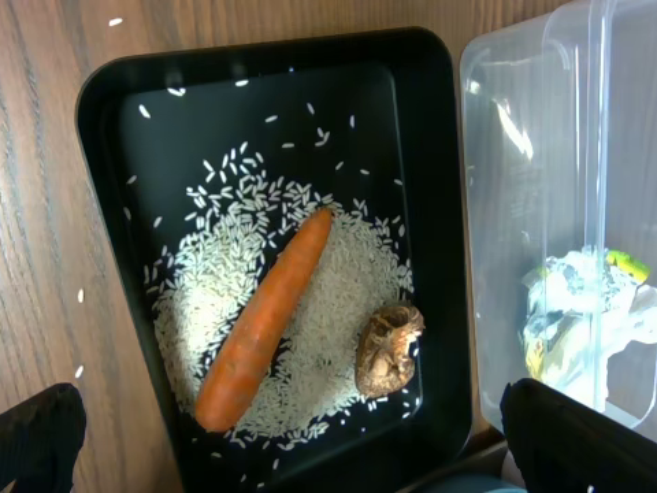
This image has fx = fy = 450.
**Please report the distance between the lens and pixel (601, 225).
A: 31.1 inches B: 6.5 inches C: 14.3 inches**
C

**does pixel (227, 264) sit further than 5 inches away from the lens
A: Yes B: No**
A

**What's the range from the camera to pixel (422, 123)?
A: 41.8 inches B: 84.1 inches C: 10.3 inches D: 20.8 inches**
C

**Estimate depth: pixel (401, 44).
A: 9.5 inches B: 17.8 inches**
A

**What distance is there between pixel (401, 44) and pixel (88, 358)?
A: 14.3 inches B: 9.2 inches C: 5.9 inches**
B

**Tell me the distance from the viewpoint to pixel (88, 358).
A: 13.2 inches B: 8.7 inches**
B

